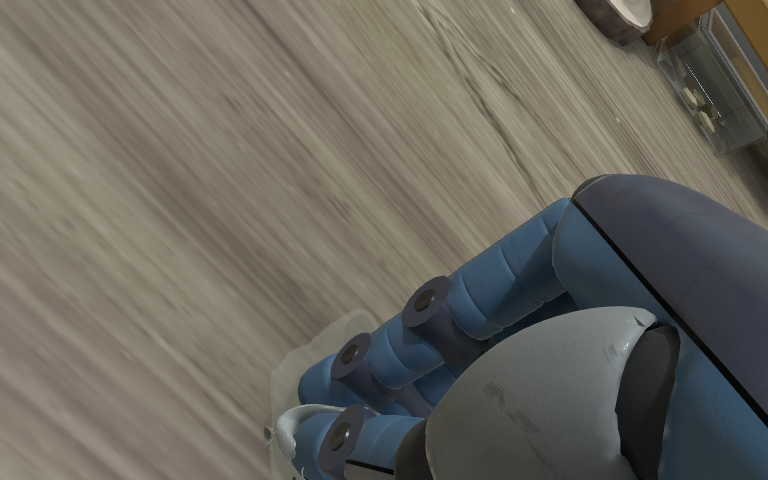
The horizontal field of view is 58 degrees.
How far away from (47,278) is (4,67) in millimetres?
45

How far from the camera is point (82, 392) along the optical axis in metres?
0.125

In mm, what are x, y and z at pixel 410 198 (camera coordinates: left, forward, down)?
(-8, 216, -13)

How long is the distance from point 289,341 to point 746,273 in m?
0.108

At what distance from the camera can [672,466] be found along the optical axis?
0.227 feet

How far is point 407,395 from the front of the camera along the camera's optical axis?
0.504ft

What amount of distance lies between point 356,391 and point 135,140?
0.242 feet

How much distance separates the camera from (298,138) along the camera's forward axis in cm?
19.1

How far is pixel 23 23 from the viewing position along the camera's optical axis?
5.72 inches

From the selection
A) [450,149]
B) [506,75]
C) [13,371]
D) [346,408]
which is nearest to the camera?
[13,371]

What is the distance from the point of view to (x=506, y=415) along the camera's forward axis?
0.277ft

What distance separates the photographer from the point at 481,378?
0.090 m

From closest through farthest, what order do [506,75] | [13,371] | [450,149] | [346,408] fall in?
[13,371], [346,408], [450,149], [506,75]

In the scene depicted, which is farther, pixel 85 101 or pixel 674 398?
pixel 85 101

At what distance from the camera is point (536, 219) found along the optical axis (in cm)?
12.6

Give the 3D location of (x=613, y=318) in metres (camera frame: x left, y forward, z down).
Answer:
(-0.027, 0.082, 0.009)

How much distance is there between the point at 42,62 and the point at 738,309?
0.454 ft

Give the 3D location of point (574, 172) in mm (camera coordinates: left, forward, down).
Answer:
(-85, 307, -30)

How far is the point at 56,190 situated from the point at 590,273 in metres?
0.103

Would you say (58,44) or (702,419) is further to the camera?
(58,44)

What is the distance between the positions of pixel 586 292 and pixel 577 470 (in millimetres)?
28

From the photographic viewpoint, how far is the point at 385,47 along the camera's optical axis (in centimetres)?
23.9

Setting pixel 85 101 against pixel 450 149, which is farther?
pixel 450 149
